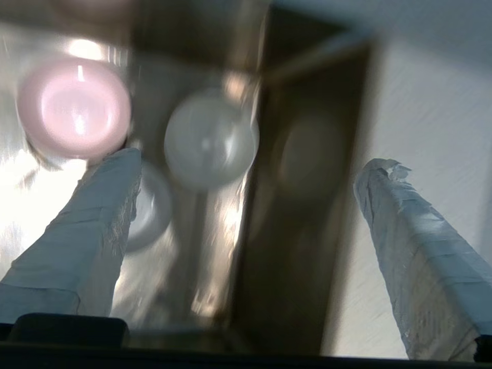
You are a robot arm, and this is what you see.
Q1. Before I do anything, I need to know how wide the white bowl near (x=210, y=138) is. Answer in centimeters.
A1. 12.8

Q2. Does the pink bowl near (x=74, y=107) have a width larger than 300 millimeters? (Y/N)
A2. N.

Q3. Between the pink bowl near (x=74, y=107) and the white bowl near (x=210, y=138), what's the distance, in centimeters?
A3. 17.2

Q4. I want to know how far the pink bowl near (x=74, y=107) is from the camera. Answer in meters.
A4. 0.395

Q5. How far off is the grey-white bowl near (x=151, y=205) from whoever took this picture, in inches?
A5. 17.3

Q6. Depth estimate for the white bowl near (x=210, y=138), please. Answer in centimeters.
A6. 44.2

